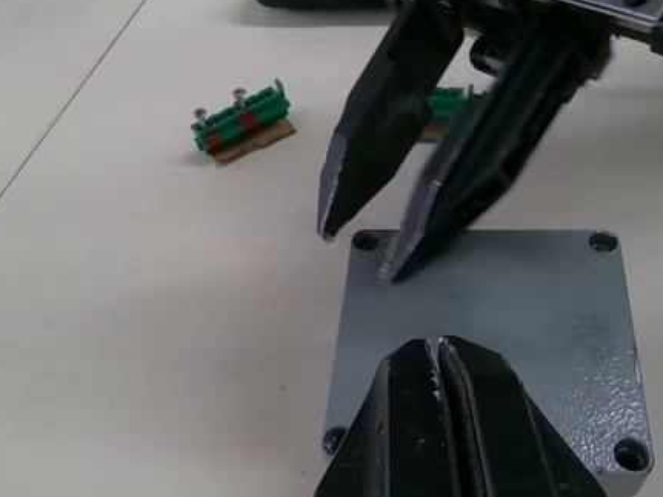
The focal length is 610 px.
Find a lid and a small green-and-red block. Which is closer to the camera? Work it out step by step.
Lid: pixel (546, 328), depth: about 14.1 cm
Small green-and-red block: pixel (240, 114), depth: about 28.8 cm
Comparison: 14.1 < 28.8
Closer: lid
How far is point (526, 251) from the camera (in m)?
0.151
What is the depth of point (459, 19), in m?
0.177
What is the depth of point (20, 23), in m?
0.395
